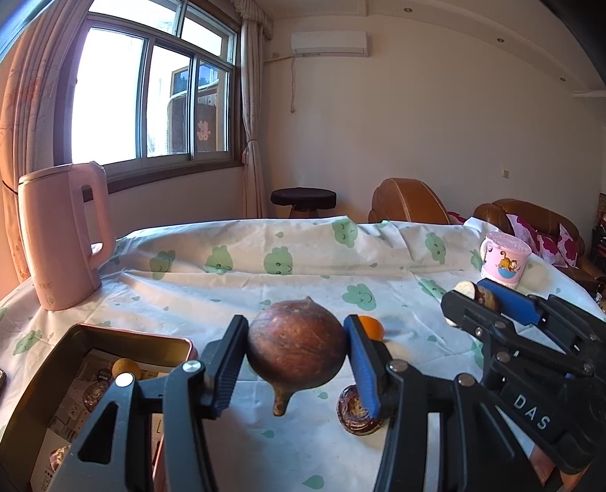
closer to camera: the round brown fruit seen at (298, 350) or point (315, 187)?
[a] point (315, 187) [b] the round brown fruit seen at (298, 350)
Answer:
b
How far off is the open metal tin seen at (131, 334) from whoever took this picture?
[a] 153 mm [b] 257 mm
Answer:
a
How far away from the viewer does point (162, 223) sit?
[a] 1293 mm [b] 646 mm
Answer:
a
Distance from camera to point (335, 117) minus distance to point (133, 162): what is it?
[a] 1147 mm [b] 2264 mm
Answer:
a
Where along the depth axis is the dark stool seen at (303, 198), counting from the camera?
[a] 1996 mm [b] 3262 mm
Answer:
a
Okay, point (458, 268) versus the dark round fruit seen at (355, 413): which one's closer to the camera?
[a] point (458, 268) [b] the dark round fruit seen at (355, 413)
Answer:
b
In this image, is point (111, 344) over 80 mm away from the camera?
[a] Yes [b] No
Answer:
a
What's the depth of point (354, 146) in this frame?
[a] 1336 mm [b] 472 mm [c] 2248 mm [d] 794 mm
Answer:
c
